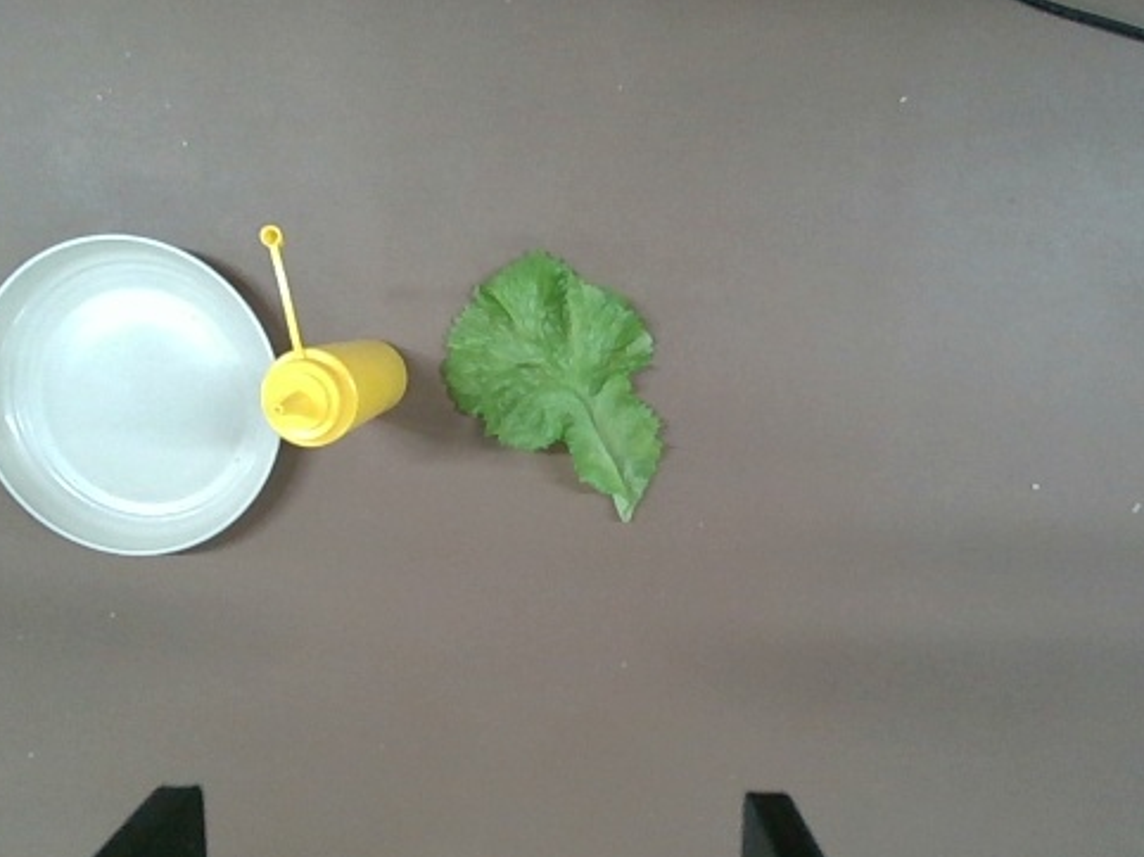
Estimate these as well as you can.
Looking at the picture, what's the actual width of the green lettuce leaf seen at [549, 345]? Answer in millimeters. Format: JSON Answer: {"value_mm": 140}
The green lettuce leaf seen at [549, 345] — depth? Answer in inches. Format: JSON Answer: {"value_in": 22.0}
